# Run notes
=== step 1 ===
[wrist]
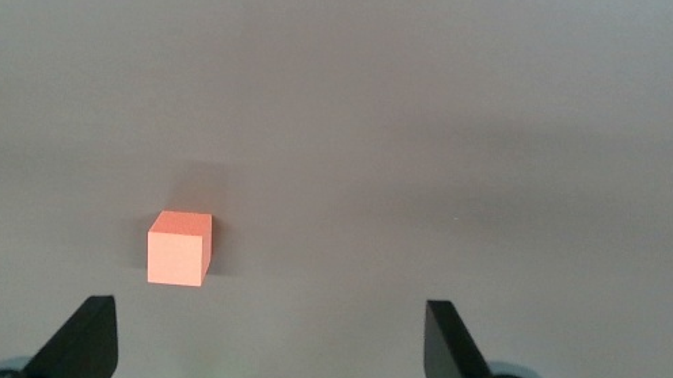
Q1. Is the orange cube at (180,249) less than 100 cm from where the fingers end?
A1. yes

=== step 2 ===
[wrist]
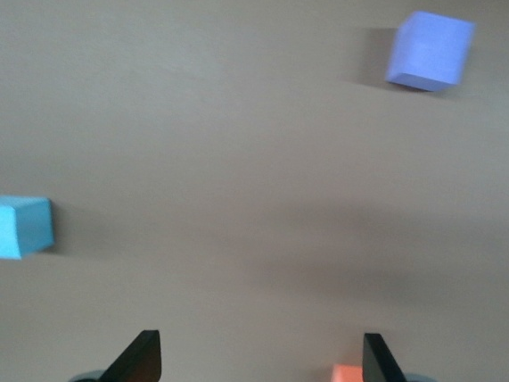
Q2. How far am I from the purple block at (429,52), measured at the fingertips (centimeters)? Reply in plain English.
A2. About 33.2 cm straight-line.

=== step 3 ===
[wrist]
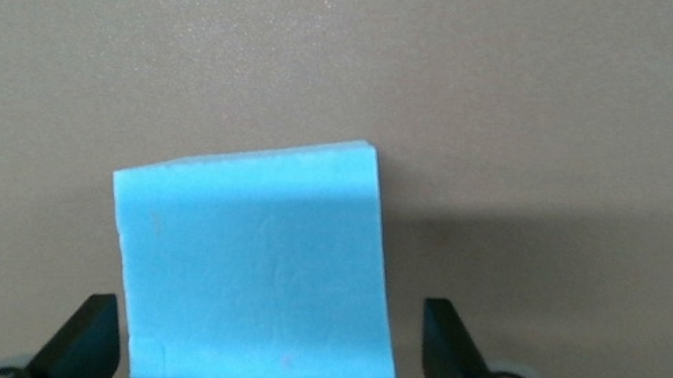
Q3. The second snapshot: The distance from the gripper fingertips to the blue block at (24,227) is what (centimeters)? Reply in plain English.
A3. About 40.0 cm straight-line.

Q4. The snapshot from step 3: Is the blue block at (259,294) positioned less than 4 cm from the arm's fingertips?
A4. no

